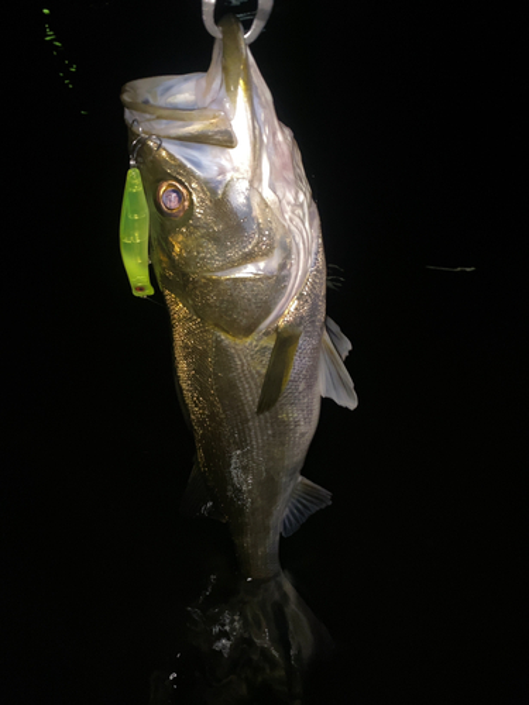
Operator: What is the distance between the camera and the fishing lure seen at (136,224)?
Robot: That's 27.1 cm.
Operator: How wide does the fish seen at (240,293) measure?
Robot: About 10.2 cm.
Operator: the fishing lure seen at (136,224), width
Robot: Somewhere near 1.7 cm.
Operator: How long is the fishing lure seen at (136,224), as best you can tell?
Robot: 10.1 cm end to end.
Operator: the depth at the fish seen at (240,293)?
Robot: About 28.8 cm from the camera.
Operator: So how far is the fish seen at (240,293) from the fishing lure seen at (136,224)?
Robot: About 7.5 cm.
